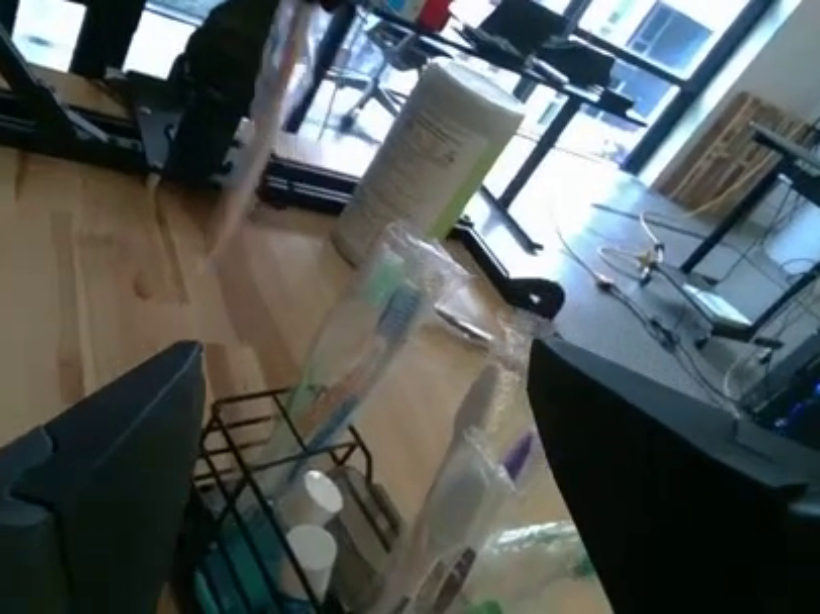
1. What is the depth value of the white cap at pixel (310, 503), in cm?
29.0 cm
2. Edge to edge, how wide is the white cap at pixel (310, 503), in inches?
1.1 in
